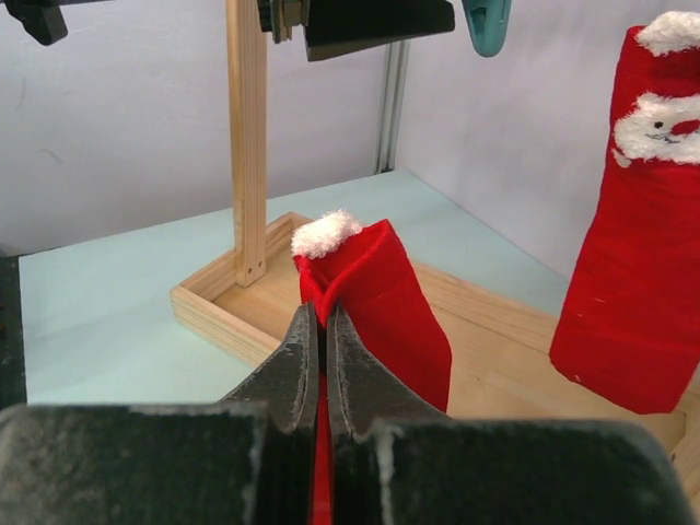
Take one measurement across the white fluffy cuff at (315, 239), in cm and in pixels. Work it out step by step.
Real size ≈ 2.5 cm
Opposite edges: (292, 251), (355, 219)
Apparent size = √((355 − 292)² + (251 − 219)²) = 71 px
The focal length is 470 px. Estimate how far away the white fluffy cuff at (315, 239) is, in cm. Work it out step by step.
Depth = focal length × real size / apparent size = 470 × 2.5 / 71 = 16.5 cm
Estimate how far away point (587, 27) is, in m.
0.573
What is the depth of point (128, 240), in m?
0.737
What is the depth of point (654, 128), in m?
0.217
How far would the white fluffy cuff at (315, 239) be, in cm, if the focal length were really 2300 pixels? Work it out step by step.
Depth = focal length × real size / apparent size = 2300 × 2.5 / 71 = 81.0 cm
